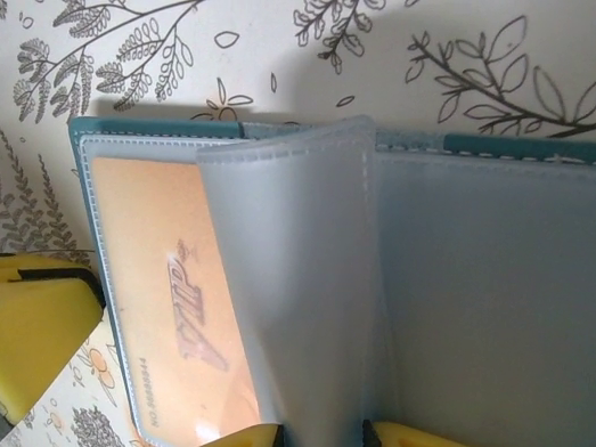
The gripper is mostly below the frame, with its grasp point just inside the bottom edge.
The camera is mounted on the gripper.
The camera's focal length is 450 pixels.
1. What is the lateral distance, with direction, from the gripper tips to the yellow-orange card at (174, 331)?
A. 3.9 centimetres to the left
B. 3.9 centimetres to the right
A.
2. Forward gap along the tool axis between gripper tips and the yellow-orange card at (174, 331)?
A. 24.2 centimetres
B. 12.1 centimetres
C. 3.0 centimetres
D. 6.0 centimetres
C.
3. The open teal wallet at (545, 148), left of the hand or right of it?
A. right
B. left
A.
